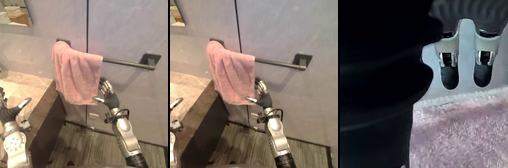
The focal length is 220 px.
Depth of pixel (438, 154) from the viewer?
[A] 21.3 centimetres
[B] 44.6 centimetres
[C] 93.7 centimetres
A
What's the distance from my viewpoint to pixel (389, 166)?
[A] 7.1 centimetres
[B] 13.5 centimetres
[C] 3.7 centimetres
A
Between pixel (349, 166) and pixel (443, 46), what's closest to the camera?
[A] pixel (443, 46)
[B] pixel (349, 166)
B
Less than 8 centimetres between the lens and pixel (498, 130)?
[A] No
[B] Yes
A
please estimate depth for pixel (419, 124)
[A] 108.1 centimetres
[B] 20.8 centimetres
[C] 62.4 centimetres
[D] 36.1 centimetres
B
what is distance of pixel (381, 164) to the camera
[A] 6.9 centimetres
[B] 14.2 centimetres
[C] 3.4 centimetres
[D] 1.6 centimetres
A
Q: distance between pixel (438, 154) and pixel (381, 164)?
[A] 4.4 centimetres
[B] 6.7 centimetres
[C] 15.3 centimetres
[D] 10.1 centimetres
C
